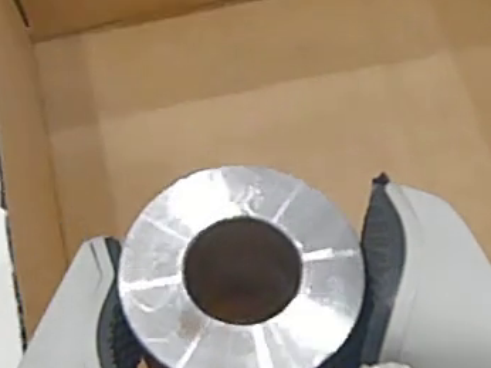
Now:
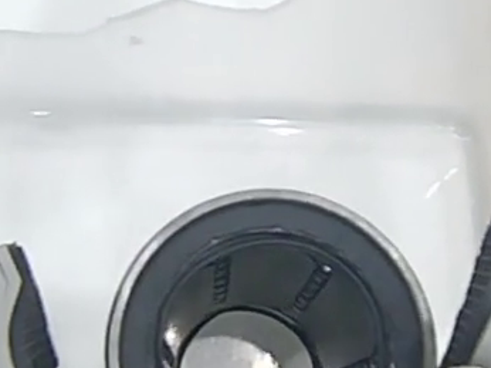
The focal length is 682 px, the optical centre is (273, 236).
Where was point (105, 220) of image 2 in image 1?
out of view
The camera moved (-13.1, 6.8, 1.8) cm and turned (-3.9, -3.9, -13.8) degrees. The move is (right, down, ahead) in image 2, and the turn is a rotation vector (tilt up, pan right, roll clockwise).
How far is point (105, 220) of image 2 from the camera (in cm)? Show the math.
Same point in image 1: out of view, so can't triangulate
Estimated depth ≈ 17.8 cm
